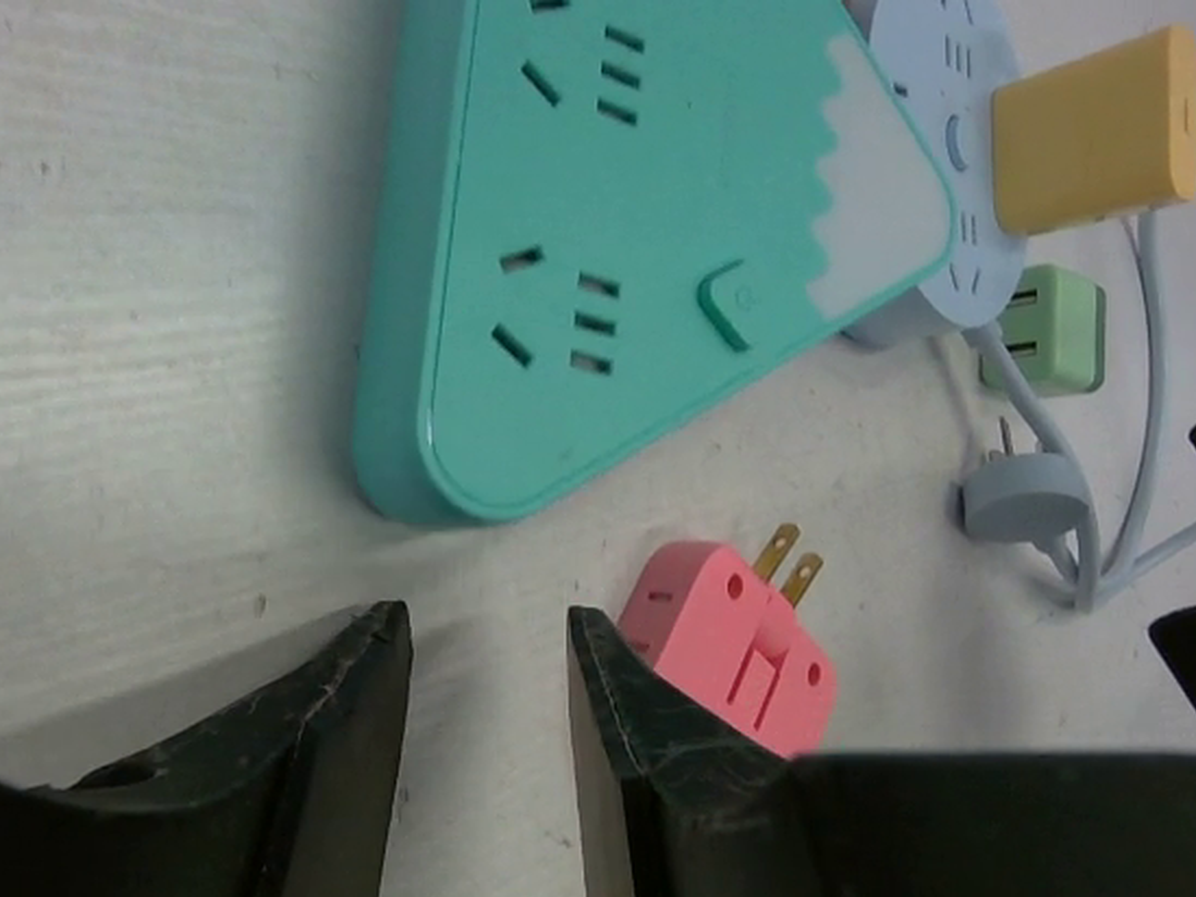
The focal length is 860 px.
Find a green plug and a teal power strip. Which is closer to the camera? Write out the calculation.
Green plug: pixel (1057, 314), depth ≈ 28.6 cm
Teal power strip: pixel (645, 197), depth ≈ 13.8 cm
Compare the depths: 13.8 < 28.6
Answer: teal power strip
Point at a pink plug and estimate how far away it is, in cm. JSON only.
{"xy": [709, 621], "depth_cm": 18.5}
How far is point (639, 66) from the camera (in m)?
0.138
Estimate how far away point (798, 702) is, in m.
0.207
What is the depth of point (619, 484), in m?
0.189
